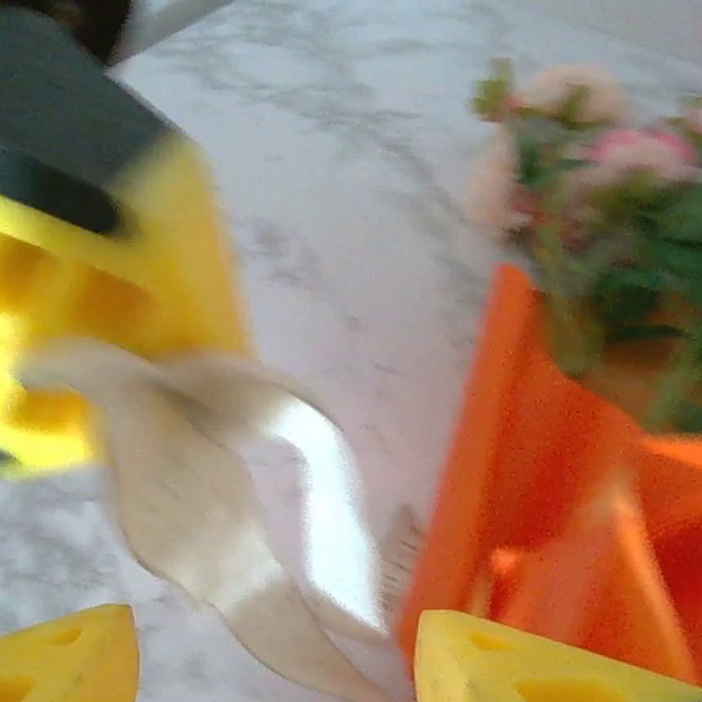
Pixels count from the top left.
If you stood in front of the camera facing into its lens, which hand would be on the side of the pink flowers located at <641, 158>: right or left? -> left
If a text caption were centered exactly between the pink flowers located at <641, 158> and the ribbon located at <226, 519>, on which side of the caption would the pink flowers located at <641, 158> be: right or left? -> right
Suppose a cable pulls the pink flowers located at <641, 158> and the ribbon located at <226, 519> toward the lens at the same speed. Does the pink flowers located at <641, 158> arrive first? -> no
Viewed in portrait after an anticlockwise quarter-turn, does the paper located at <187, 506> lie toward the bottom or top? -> bottom
